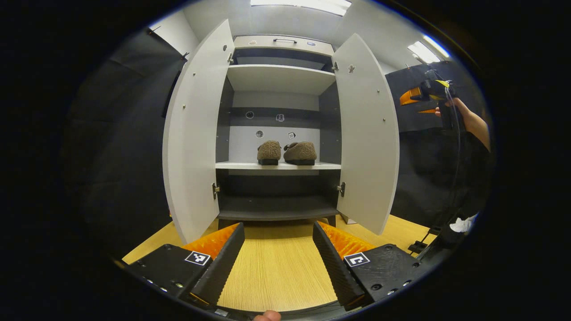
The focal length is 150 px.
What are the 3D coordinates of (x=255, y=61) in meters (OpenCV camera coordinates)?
(-0.141, -0.566, 0.525)

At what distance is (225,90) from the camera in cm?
46.8

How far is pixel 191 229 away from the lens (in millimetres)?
219

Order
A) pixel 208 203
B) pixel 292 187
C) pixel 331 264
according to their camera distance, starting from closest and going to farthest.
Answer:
pixel 331 264
pixel 208 203
pixel 292 187

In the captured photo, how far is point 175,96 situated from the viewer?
0.533 feet

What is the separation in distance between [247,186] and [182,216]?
1.460 feet

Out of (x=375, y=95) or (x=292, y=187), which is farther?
(x=292, y=187)

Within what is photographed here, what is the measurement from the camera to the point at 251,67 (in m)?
0.42

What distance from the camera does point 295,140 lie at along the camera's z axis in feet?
2.29

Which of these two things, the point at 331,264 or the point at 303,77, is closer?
the point at 331,264

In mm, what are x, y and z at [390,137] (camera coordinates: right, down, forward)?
(228, -60, 241)

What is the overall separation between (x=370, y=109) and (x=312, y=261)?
0.50m

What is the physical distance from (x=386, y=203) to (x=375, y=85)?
12.74 inches

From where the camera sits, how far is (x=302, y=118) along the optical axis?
68.4cm

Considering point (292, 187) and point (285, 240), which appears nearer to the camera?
point (285, 240)

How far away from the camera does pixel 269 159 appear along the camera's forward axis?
0.39 metres

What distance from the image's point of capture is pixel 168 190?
0.566ft

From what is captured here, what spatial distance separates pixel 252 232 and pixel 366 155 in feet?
1.61

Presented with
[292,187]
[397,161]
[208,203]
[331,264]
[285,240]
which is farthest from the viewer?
[292,187]

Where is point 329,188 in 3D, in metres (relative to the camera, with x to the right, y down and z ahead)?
(0.189, 0.123, 0.563)

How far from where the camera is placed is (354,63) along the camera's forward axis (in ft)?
1.00

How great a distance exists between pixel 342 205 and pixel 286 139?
43.2 cm

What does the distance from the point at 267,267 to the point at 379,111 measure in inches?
21.29
